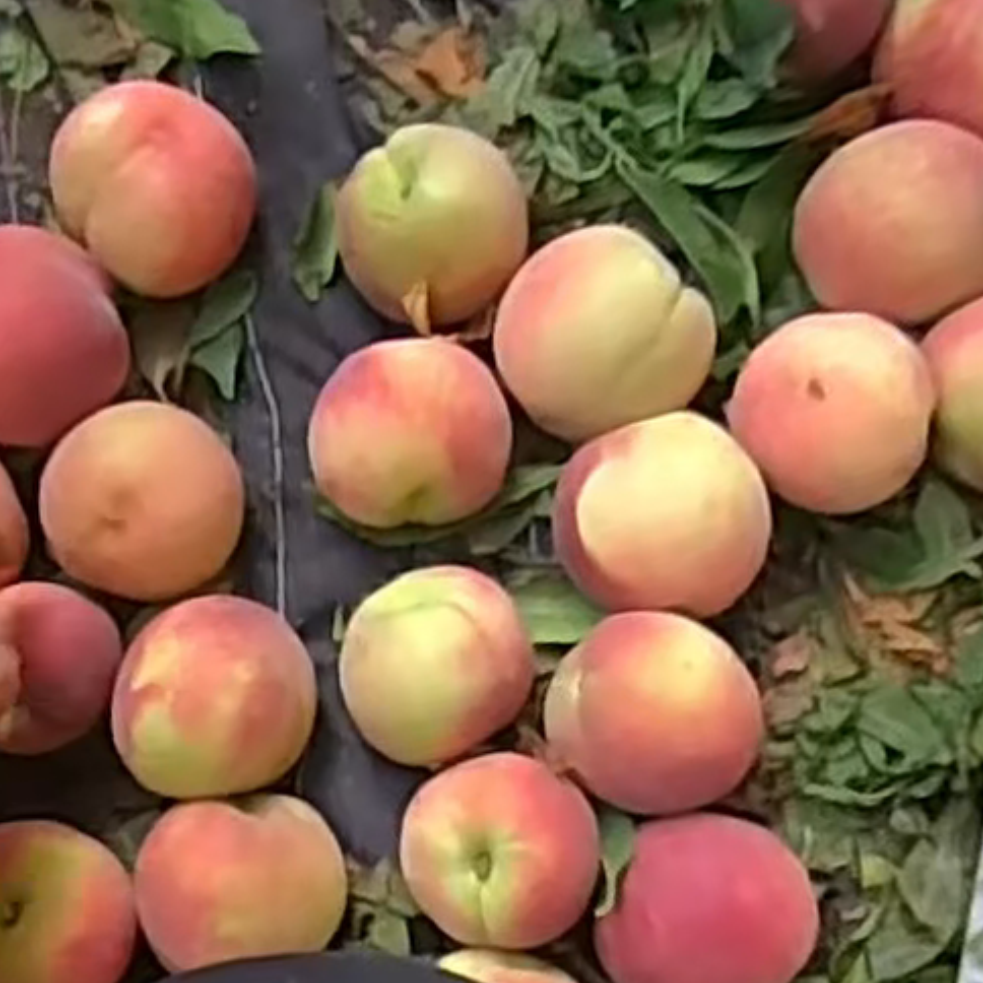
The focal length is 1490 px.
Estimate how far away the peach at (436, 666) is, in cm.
55.3
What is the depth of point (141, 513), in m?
0.528
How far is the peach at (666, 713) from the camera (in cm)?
54.9
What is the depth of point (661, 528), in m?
0.528
